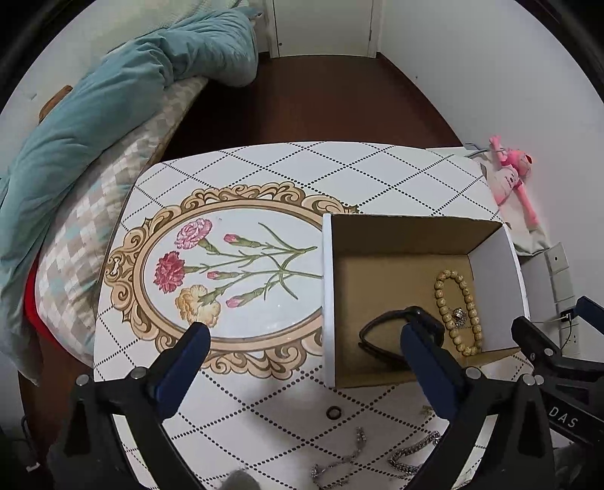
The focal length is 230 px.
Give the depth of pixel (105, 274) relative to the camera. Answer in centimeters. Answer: 22.5 centimeters.
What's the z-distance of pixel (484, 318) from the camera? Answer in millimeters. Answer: 180 millimeters.
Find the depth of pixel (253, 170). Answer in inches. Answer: 10.9 inches.
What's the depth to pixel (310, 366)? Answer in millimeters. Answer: 187 millimeters.
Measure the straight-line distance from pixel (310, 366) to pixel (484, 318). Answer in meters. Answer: 0.185 meters.
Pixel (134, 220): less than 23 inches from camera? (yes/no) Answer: Yes.
